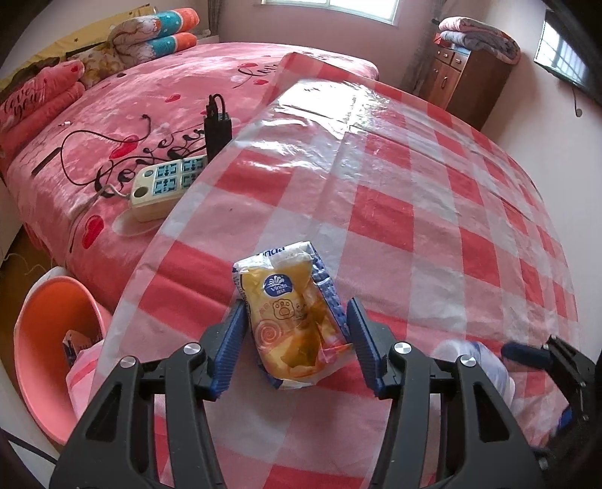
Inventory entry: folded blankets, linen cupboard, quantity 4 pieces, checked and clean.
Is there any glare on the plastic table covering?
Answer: Yes, light reflects off the shiny plastic, most brightly toward its far end.
Find the distance between the bed at (151, 98) and the camera. Give it in cm. Just the number.
Answer: 51.8
Figure out whether the power strip at (166, 184) or the spot at pixel (382, 224) is nearer the camera.
Answer: spot at pixel (382, 224)
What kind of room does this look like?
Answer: It looks like a bedroom, with a bed beside a covered table.
Let me know the depth of the red-and-white checked plastic cloth at (414, 196). Give it in cm. Just the number.
Answer: 20.0
Measure the straight-line distance from the power strip at (166, 184) to the spot at pixel (455, 84). Give it in cm. Just the number.
Answer: 162.8
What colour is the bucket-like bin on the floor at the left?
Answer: The bin is a pinkish orange.
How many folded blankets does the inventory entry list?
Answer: The entry lists 4 pieces.
